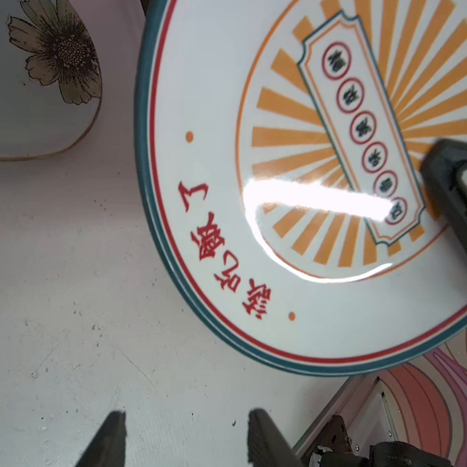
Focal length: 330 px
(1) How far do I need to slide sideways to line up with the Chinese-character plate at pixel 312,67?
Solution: Right: 4.8 centimeters
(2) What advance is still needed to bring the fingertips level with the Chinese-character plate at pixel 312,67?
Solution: 7.6 centimeters
